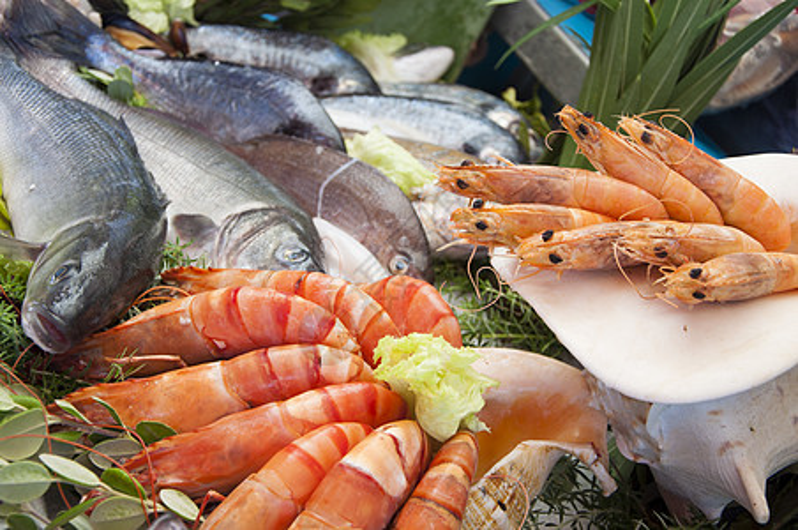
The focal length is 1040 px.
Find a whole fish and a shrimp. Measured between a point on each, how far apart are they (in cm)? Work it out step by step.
Whole fish: at (203, 184), depth ≈ 61.0 cm
Shrimp: at (221, 387), depth ≈ 43.0 cm
Difference across the image ≈ 10.6 cm
Depth difference = 61.0 - 43.0 = 18.0 cm
Distance = √(difference across the image² + depth difference²) = √(10.6² + 18.0²) = 20.9 cm
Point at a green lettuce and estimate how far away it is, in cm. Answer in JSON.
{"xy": [435, 382], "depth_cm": 42.1}
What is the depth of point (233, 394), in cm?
43.0
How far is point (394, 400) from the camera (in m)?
0.43
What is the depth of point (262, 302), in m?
0.45
